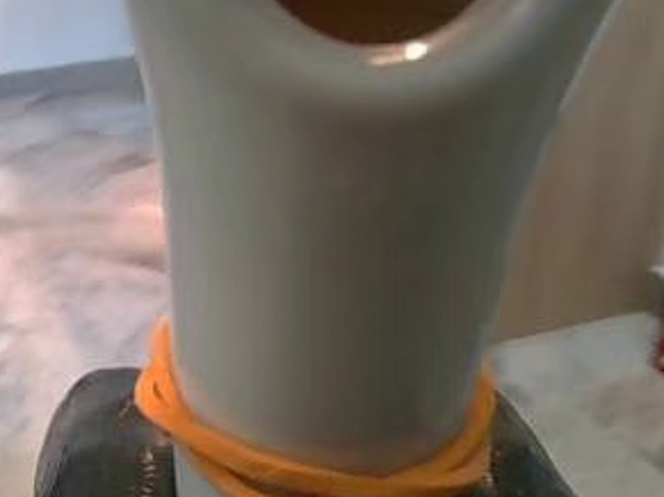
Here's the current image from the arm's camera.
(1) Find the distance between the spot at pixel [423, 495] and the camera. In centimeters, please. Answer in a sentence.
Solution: The depth of the spot at pixel [423, 495] is 6.4 cm.
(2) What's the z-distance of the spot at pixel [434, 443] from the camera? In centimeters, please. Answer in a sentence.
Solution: Measured from the camera, the spot at pixel [434, 443] is 6.5 cm away.
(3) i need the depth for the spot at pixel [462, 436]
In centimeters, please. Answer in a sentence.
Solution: The camera sees the spot at pixel [462, 436] at a depth of 6.8 cm.
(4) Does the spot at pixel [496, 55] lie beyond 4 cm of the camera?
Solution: Yep
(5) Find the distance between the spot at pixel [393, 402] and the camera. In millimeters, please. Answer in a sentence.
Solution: The range from the camera to the spot at pixel [393, 402] is 60 mm.
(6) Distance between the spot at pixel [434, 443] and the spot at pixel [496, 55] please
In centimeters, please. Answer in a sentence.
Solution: Measured in 3D, the distance from the spot at pixel [434, 443] to the spot at pixel [496, 55] is 3.1 cm.
